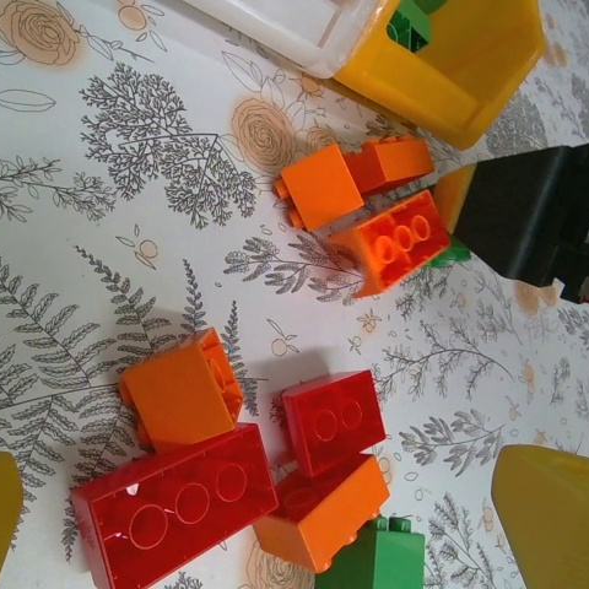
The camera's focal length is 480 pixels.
If this photo were flipped upside down, would the orange block at <184, 392> appear below the orange cube at <392, 244>?
[a] no [b] yes
Answer:
[a] no
From the camera's view, does putting your hand on the left side of the orange cube at <392, 244> and pushing move the orange cube at <392, 244> toward the orange block at <184, 392>?
[a] yes [b] no
Answer:
[b] no
Imagine wiping the image blank with a sideways stroke beginning at the right border. Does the orange cube at <392, 244> vanish ahead of the centre point?
[a] yes [b] no
Answer:
[a] yes
Suppose the orange block at <184, 392> gets bumped leftward in the photo. Does that move it toward the centre?
[a] yes [b] no
Answer:
[b] no
